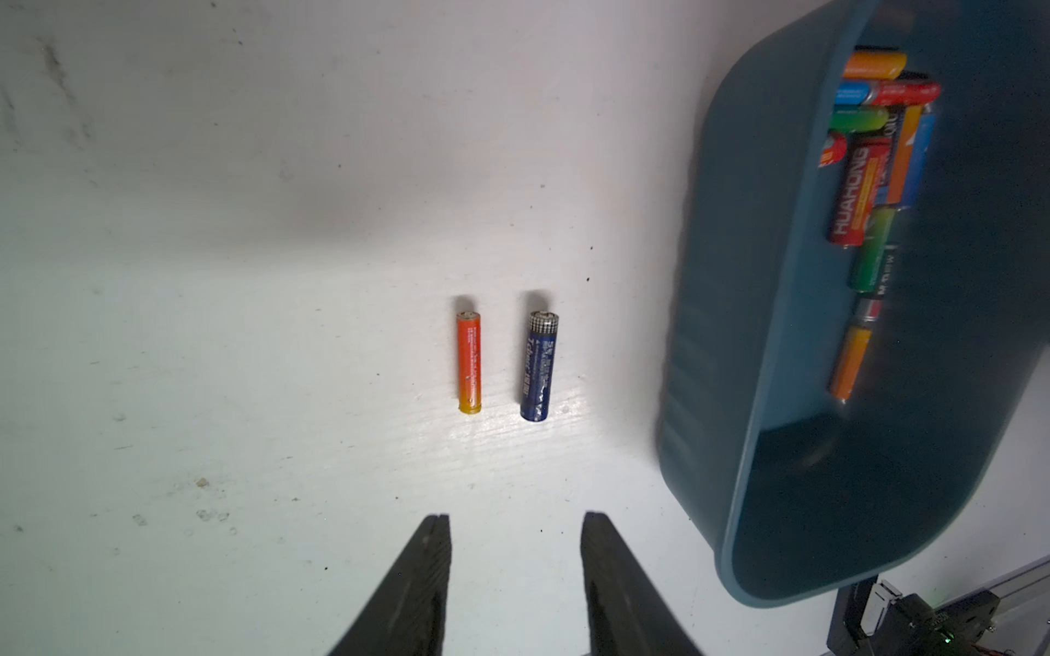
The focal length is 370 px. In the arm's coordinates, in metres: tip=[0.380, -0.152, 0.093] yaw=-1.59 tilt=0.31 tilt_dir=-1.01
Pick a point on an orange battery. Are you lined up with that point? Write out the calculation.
Orange battery: at (470, 362)
Spot straight below the gripper: (477, 395)
Gap right in the image ≈ -0.002 m
Gap up in the image ≈ 0.015 m
Image right, in the arm's axes = (cos(yaw), sin(yaw)) = (cos(-1.59), sin(-1.59)) = (-0.019, -1.000)
Image up, in the arm's axes = (-sin(yaw), cos(yaw)) = (1.000, -0.019)
Move = gap right × image right + gap up × image up = -0.002 × (-0.019, -1.000) + 0.015 × (1.000, -0.019) = (0.015, 0.002) m
Target = tip + move = (0.380, -0.152) + (0.015, 0.002) = (0.395, -0.150) m
Length of the move = √(0.015² + 0.002²) = 0.015 m
Lined up (within 0.02 m)? 0.015 < 0.02, so yes
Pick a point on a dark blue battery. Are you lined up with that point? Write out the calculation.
Dark blue battery: at (538, 367)
Spot straight below the gripper: (477, 395)
Gap right in the image ≈ 0.028 m
Gap up in the image ≈ 0.011 m
Image right, in the arm's axes = (cos(yaw), sin(yaw)) = (cos(-1.59), sin(-1.59)) = (-0.019, -1.000)
Image up, in the arm's axes = (-sin(yaw), cos(yaw)) = (1.000, -0.019)
Move = gap right × image right + gap up × image up = 0.028 × (-0.019, -1.000) + 0.011 × (1.000, -0.019) = (0.010, -0.028) m
Target = tip + move = (0.380, -0.152) + (0.010, -0.028) = (0.390, -0.180) m
Length of the move = √(0.010² + (-0.028)²) = 0.030 m
Lined up (within 0.02 m)? 0.030 ≥ 0.02, so no
